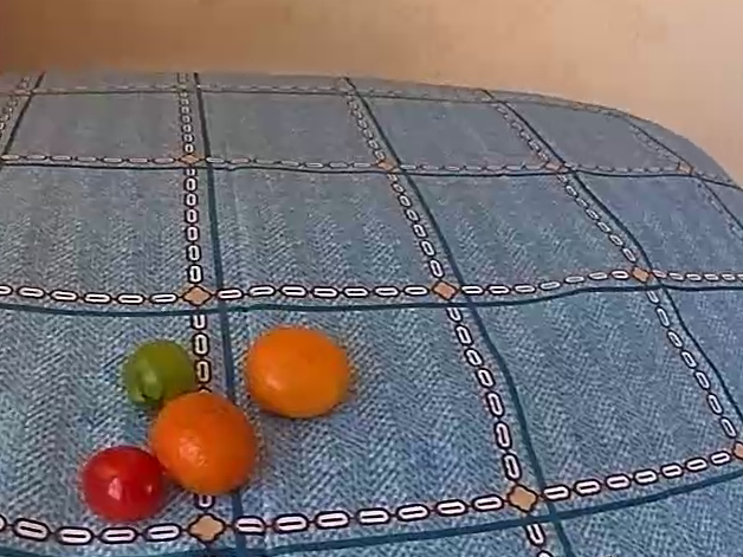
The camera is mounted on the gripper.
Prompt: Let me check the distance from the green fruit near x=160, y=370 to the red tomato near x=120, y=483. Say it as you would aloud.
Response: Five centimetres

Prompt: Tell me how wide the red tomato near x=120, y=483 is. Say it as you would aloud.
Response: Three centimetres

